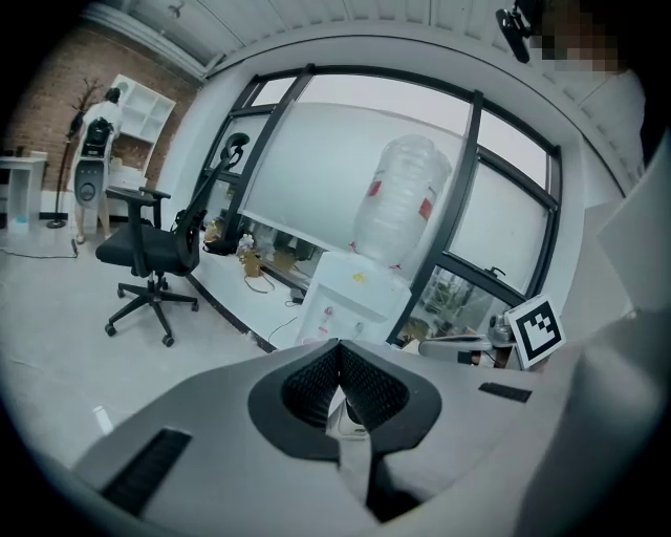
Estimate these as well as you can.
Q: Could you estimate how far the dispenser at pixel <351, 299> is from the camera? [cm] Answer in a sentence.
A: The dispenser at pixel <351, 299> sits 47.9 centimeters from the camera.
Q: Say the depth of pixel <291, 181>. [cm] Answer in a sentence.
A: Pixel <291, 181> is at a depth of 121.3 centimeters.
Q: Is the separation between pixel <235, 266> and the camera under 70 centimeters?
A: No
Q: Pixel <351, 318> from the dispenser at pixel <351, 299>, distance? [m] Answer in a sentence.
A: The straight-line distance between pixel <351, 318> and the dispenser at pixel <351, 299> is 0.086 meters.
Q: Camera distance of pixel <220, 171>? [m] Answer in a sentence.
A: The depth of pixel <220, 171> is 0.593 meters.
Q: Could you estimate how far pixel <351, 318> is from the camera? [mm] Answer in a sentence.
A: Pixel <351, 318> lies at roughly 522 millimeters from the camera.
